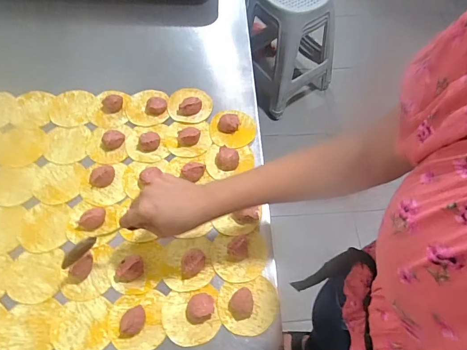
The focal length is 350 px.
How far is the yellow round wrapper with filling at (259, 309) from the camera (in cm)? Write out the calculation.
Endpoints: (216, 307), (279, 307)
Physical size ≈ 8.7 cm
Apparent size = 279 - 216 = 63 px
Distance from the camera = focal length · physical size / apparent size = 350 · 8.7 / 63 = 48.3 cm
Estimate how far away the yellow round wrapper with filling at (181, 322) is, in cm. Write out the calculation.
Endpoints: (190, 291), (190, 347)
Physical size ≈ 7.6 cm
Apparent size = 347 - 291 = 56 px
Distance from the camera = focal length · physical size / apparent size = 350 · 7.6 / 56 = 47.5 cm
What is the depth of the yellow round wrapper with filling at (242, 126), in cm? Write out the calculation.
Endpoints: (209, 128), (257, 128)
Physical size ≈ 8.7 cm
Apparent size = 257 - 209 = 48 px
Distance from the camera = focal length · physical size / apparent size = 350 · 8.7 / 48 = 63.4 cm
